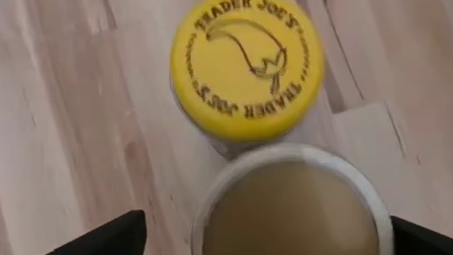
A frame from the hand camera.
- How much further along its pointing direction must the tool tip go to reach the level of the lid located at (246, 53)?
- Around 0.8 cm to go.
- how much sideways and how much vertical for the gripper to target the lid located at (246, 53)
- Needs 0.7 cm left and 5.5 cm up to point at the lid located at (246, 53).
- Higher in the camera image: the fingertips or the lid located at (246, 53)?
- In the camera image, the lid located at (246, 53) appears higher than the fingertips.
